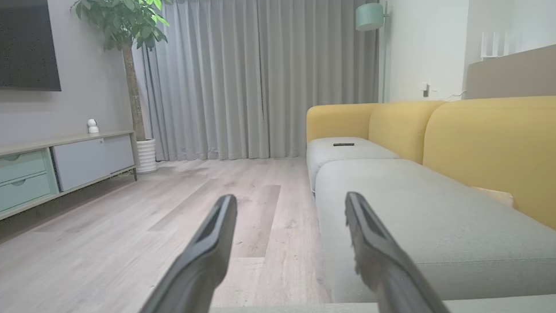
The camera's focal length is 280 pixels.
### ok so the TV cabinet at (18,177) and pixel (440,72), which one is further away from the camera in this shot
pixel (440,72)

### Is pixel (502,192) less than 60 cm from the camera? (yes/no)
no

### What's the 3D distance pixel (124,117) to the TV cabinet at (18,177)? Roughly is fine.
177 cm

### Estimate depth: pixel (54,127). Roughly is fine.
234 cm

